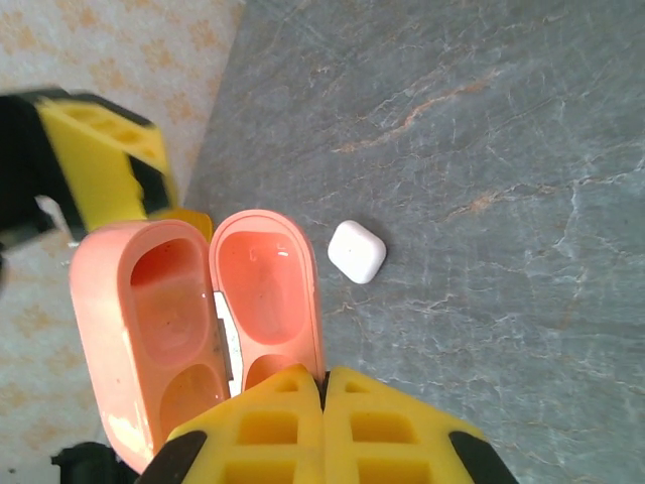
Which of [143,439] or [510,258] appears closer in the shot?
[143,439]

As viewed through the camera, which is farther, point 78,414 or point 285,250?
point 78,414

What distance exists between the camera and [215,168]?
2.069ft

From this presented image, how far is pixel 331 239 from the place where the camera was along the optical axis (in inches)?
15.79

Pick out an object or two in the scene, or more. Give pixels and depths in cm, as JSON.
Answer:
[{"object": "open pink case", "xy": [203, 323], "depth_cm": 8.4}]

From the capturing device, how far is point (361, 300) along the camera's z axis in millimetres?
355

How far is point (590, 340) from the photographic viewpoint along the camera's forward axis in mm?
225

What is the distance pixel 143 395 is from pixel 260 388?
0.073ft

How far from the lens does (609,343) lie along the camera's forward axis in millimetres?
219

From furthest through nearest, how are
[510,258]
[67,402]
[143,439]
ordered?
[67,402]
[510,258]
[143,439]

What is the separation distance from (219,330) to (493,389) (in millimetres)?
232

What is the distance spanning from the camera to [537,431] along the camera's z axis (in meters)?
0.234

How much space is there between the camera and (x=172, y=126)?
28.67 inches

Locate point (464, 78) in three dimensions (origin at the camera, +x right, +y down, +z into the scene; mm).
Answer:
(114, -134, 326)

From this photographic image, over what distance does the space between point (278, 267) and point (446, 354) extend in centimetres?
24.0

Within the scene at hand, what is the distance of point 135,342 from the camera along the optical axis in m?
0.073

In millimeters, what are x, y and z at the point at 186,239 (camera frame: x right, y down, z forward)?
(-28, 0, 80)

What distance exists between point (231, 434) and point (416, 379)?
26.2 centimetres
